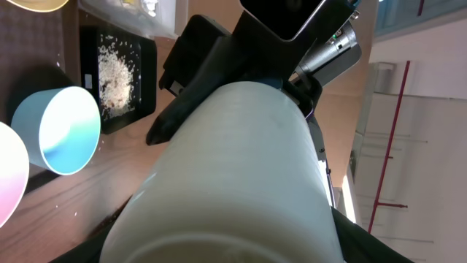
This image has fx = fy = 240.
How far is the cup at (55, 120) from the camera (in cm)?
31.0
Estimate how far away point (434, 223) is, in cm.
274.2
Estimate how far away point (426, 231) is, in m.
2.784
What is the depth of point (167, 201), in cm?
5.7
